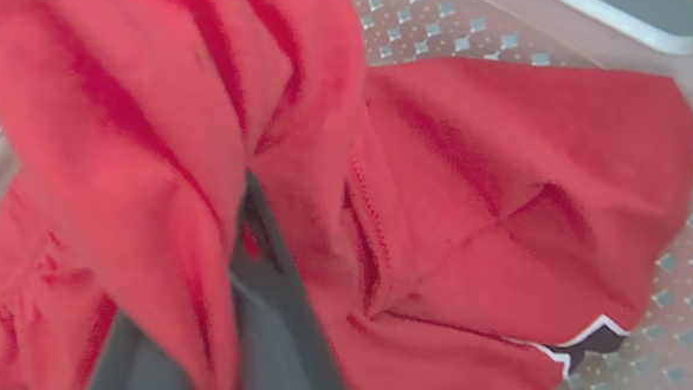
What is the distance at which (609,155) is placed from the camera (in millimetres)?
192

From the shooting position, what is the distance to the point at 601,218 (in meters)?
0.19

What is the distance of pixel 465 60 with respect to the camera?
0.22 meters

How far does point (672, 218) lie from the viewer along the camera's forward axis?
0.638 feet

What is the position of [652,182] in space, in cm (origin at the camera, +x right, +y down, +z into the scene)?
(9.0, -0.4, 19.1)

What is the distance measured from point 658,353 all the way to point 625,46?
9.7cm

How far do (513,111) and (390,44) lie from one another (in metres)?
0.07

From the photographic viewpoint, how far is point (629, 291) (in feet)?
0.66

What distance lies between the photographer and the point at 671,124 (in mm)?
193

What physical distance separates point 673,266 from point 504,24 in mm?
97

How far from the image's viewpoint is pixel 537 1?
19.8 centimetres

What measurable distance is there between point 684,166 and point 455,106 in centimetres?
6.8

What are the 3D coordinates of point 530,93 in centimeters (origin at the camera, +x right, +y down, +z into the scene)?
(6.0, -3.4, 20.5)

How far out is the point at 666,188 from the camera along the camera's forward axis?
0.629 feet

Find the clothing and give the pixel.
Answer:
[140,32]
